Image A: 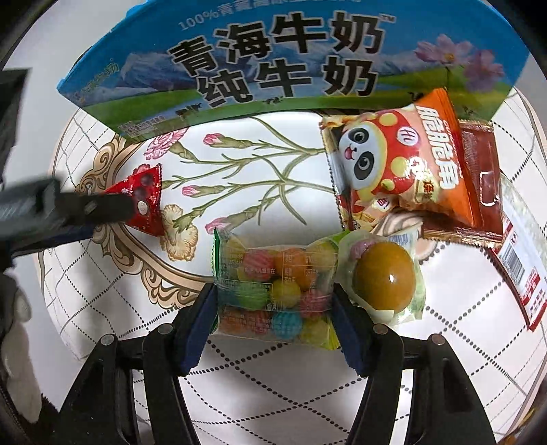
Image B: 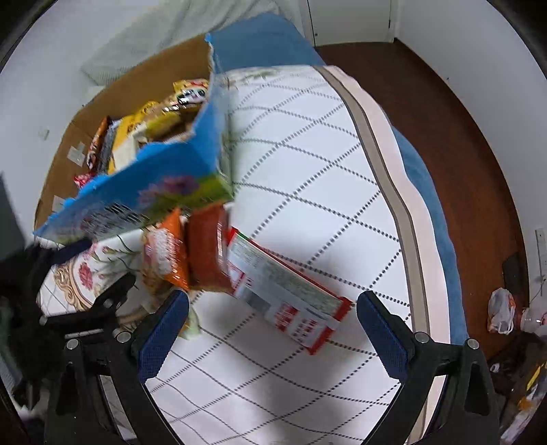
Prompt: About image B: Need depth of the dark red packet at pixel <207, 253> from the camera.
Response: Maybe 0.202 m.

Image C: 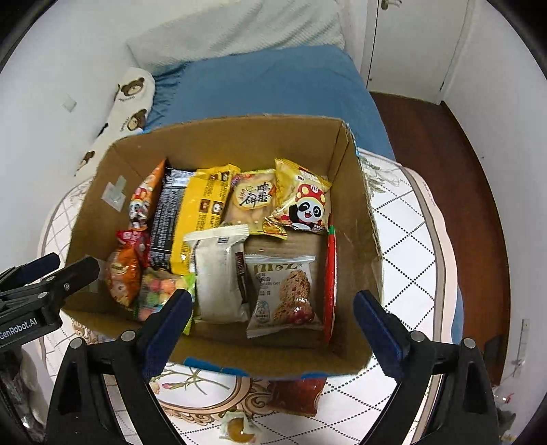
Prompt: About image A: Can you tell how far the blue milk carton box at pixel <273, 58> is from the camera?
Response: Estimated at 0.086 m.

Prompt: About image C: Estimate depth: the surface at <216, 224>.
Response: Estimated at 0.273 m.

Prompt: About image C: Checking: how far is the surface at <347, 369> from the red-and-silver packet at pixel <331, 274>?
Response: They're about 0.120 m apart.

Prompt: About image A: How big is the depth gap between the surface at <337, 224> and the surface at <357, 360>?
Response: Around 0.059 m deeper.

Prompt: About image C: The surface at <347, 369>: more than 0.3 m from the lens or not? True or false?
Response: false

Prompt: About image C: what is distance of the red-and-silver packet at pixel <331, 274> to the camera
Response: Around 0.236 m.

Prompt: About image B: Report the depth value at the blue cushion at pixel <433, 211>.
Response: Looks like 0.204 m.

